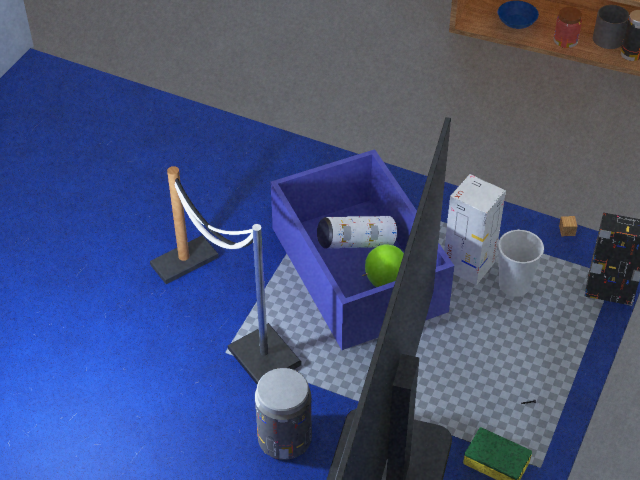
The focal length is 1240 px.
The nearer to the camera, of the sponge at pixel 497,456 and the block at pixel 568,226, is the sponge.
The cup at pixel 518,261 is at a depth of 2.14 m.
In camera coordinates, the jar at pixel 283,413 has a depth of 1.81 m.
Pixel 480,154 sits 3.34 m from the camera.
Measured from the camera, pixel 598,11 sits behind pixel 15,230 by 1.36 m.
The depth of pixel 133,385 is 2.00 m.
